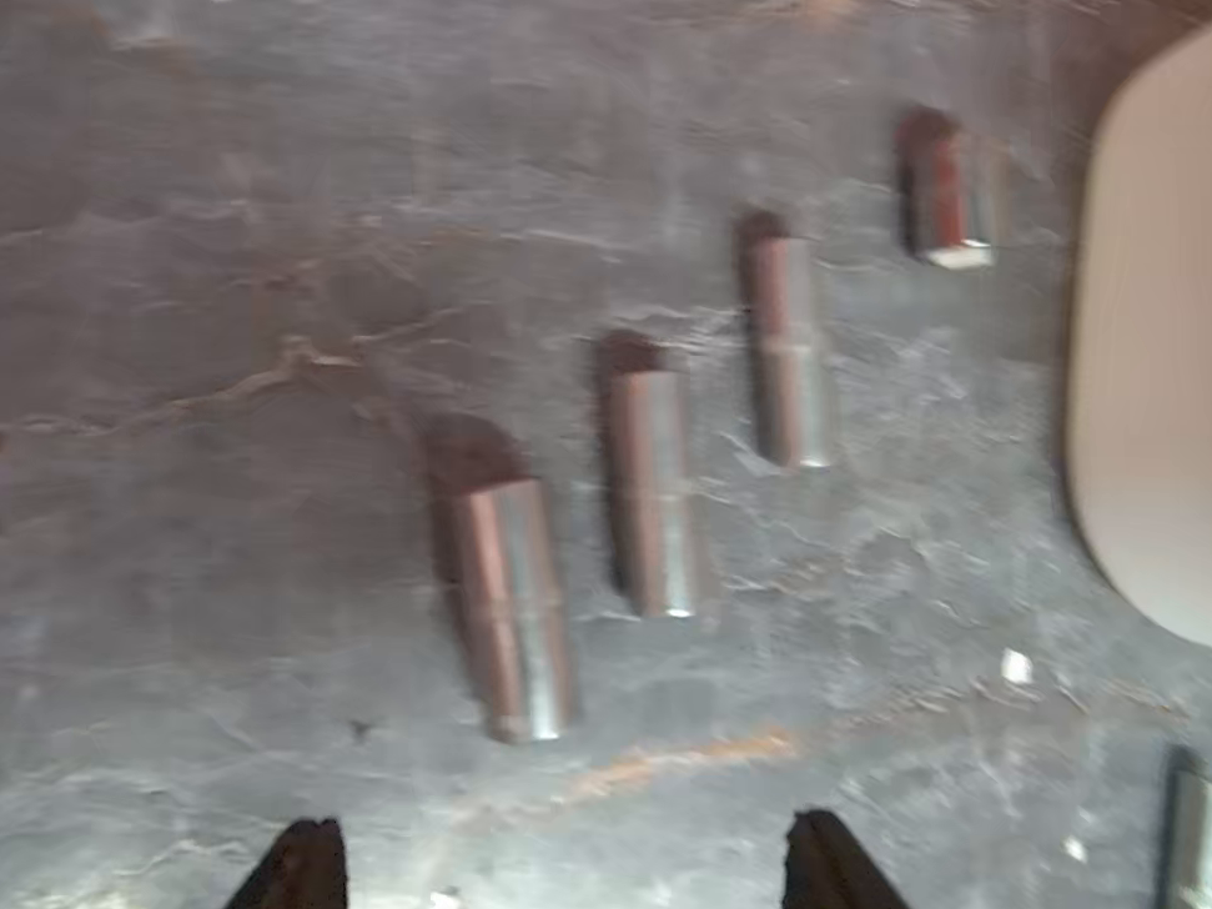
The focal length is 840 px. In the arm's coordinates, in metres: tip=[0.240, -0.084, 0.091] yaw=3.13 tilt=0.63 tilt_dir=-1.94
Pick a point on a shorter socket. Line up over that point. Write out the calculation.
Shorter socket: pixel (649, 408)
Spot straight below the gripper: (462, 689)
Gap right in the image ≈ 0.036 m
Gap up in the image ≈ 0.054 m
Image right, in the arm's axes = (cos(yaw), sin(yaw)) = (cos(3.13), sin(3.13)) = (-1.000, 0.012)
Image up, in the arm's axes = (-sin(yaw), cos(yaw)) = (-0.012, -1.000)
Move = gap right × image right + gap up × image up = 0.036 × (-1.000, 0.012) + 0.054 × (-0.012, -1.000) = (-0.037, -0.054) m
New position = tip + move = (0.240, -0.084) + (-0.037, -0.054) = (0.203, -0.138) m
Distance to move = √((-0.037)² + (-0.054)²) = 0.065 m
Lined up before the move (within 0.02 m)? 0.065 ≥ 0.02, so no
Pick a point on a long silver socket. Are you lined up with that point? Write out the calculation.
Long silver socket: pixel (516, 638)
Spot straight below the gripper: (462, 689)
Gap right in the image ≈ 0.008 m
Gap up in the image ≈ 0.012 m
Image right, in the arm's axes = (cos(yaw), sin(yaw)) = (cos(3.13), sin(3.13)) = (-1.000, 0.012)
Image up, in the arm's axes = (-sin(yaw), cos(yaw)) = (-0.012, -1.000)
Move = gap right × image right + gap up × image up = 0.008 × (-1.000, 0.012) + 0.012 × (-0.012, -1.000) = (-0.008, -0.012) m
New position = tip + move = (0.240, -0.084) + (-0.008, -0.012) = (0.232, -0.096) m
Distance to move = √((-0.008)² + (-0.012)²) = 0.014 m
Lined up (within 0.02 m)? 0.014 < 0.02, so yes
